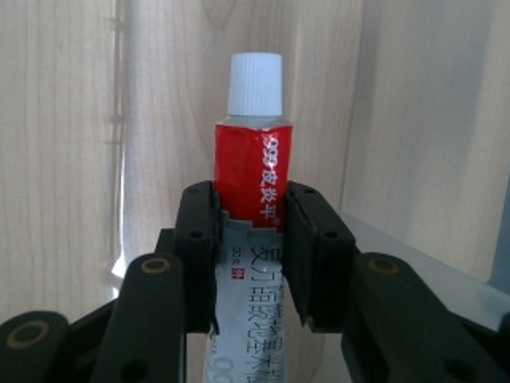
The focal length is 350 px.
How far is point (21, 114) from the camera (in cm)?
12.9
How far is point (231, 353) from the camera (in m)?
0.10
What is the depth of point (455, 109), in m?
0.14
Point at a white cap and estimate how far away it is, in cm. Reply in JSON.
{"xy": [255, 85], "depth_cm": 9.1}
